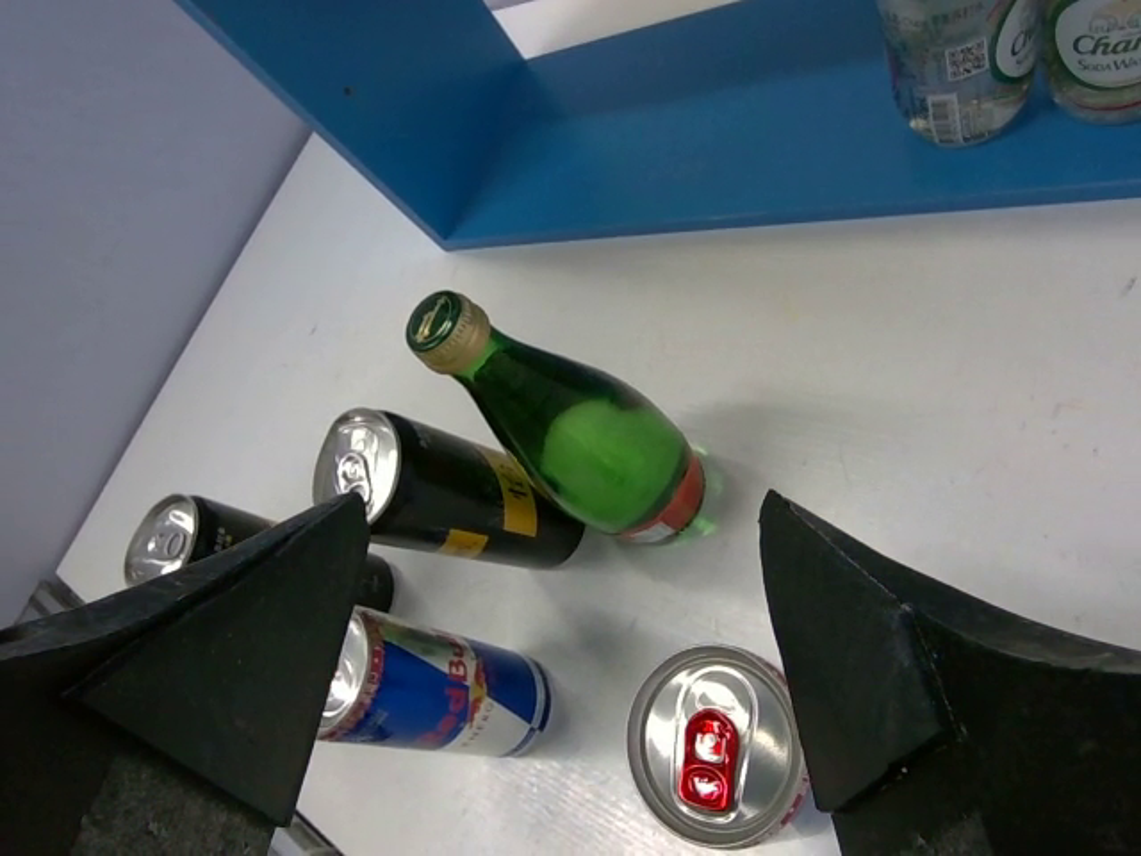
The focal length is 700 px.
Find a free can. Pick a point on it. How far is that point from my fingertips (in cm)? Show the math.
Where the fingertips would meet: pixel (559, 511), depth ≈ 14.9 cm
Free can: pixel (410, 687), depth ≈ 28.4 cm
Ahead = object depth - fingertip depth = 28.4 - 14.9 = 13.5 cm
Right of the fingertips ≈ -6.6 cm
Down from the fingertips ≈ 8.9 cm
Distance = √(ahead² + right² + down²) = √(13.5² + (-6.6)² + 8.9²) = 17.5 cm
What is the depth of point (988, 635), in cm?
7.4
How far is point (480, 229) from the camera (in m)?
0.554
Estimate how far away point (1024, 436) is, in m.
0.304
